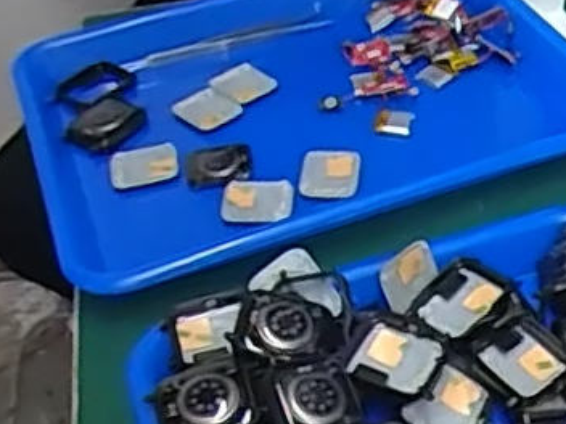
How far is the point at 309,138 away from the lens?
1.872ft

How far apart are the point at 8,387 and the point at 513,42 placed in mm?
1004

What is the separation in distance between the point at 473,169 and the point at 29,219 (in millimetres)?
647

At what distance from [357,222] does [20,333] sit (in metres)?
1.063

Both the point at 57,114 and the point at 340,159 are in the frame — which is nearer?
the point at 340,159

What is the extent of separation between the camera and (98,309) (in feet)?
1.656

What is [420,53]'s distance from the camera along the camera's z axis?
609 mm

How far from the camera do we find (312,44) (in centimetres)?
66.2

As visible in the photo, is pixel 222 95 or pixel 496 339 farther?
pixel 222 95

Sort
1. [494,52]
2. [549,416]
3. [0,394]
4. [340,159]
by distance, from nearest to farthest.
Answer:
1. [549,416]
2. [340,159]
3. [494,52]
4. [0,394]

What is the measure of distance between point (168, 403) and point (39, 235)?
2.236ft

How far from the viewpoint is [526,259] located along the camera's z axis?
471 mm

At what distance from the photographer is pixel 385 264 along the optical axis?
1.496ft

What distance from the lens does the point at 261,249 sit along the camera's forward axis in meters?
0.497

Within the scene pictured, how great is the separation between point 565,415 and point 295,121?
0.857 ft

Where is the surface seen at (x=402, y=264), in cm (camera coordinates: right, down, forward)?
(5.8, 2.5, 45.2)

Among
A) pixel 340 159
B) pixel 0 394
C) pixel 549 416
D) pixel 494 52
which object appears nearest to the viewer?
pixel 549 416

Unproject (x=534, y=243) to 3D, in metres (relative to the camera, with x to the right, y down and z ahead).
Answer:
(0.127, 0.016, 0.471)

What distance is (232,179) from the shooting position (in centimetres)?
54.4

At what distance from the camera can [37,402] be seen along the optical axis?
1.382 m

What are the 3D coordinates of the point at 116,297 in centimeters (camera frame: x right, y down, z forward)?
(-8.6, 4.5, 50.4)

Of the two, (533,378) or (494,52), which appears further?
(494,52)

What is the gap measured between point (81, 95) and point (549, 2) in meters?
0.323
